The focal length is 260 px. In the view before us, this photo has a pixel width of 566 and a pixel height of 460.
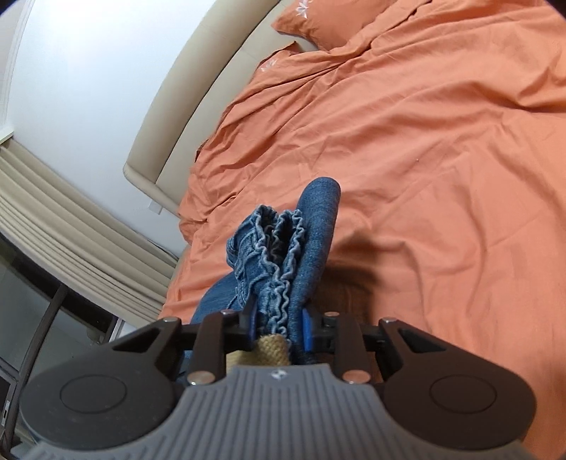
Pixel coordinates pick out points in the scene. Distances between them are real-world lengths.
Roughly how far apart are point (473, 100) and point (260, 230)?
23.4cm

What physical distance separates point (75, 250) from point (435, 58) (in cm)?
184.3

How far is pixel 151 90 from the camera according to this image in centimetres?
109.5

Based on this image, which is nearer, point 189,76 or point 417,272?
point 417,272

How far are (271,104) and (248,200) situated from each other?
32.8 centimetres

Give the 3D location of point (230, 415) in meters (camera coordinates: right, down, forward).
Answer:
(-0.010, 0.035, 0.043)

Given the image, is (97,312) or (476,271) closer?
(476,271)

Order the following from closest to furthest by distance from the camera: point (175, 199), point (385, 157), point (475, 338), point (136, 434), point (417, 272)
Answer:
point (136, 434) → point (475, 338) → point (417, 272) → point (385, 157) → point (175, 199)

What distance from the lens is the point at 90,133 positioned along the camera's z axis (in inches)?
49.04

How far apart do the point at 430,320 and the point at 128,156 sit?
1.615 m

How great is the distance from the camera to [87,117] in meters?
1.170

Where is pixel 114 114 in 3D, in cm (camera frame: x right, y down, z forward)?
(-95.6, -71.1, 117.6)

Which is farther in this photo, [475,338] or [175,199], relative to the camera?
[175,199]

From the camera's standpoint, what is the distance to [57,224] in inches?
49.32

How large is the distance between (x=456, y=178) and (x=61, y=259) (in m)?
1.781

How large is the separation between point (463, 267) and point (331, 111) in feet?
1.431

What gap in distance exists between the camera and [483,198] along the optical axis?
0.473 ft

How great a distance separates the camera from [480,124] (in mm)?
168

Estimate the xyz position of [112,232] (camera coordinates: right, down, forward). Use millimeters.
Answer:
(-1176, -38, 1577)

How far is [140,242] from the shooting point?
171.7cm

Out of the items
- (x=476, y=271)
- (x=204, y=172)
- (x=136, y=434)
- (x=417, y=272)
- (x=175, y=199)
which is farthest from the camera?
(x=175, y=199)

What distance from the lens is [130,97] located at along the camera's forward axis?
1.114 meters

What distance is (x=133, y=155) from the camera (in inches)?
50.70
